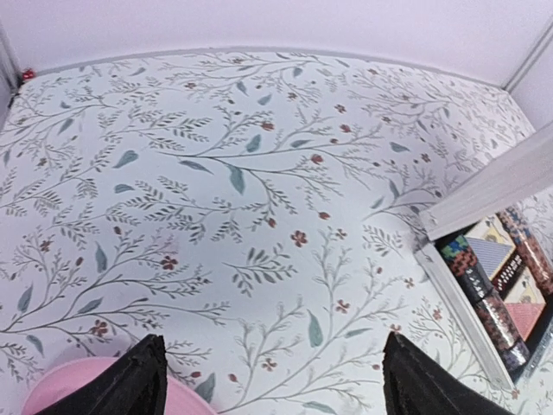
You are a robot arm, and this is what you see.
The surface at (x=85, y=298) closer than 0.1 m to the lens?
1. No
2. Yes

1. No

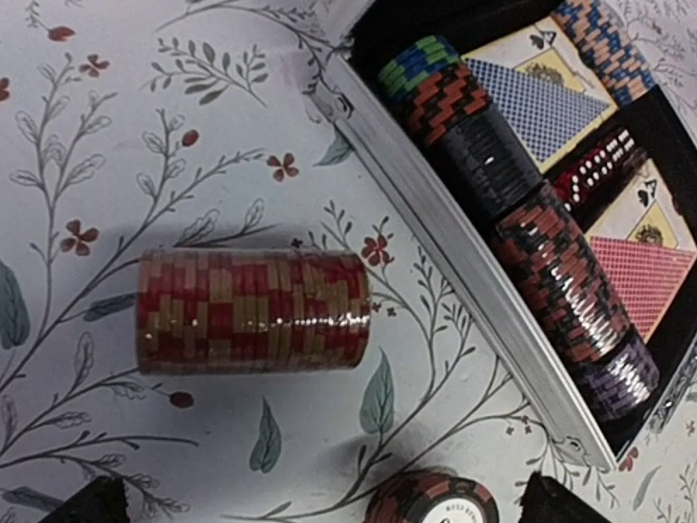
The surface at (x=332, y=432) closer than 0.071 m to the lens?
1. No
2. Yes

1. No

